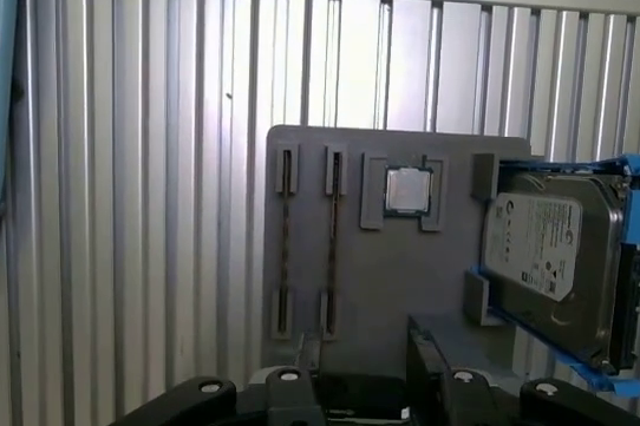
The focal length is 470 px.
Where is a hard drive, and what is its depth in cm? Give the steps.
Pixel: (565, 268)
Edges: (549, 343), (584, 167)
Size in pixels = √((584 - 549)² + (343 - 167)²) = 179 px
True size ≈ 10.4 cm
Depth = focal length · true size / size in pixels = 470 · 10.4 / 179 = 27.3 cm
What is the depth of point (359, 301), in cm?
36.9
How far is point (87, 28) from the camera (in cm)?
34.0
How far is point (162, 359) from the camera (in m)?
0.370
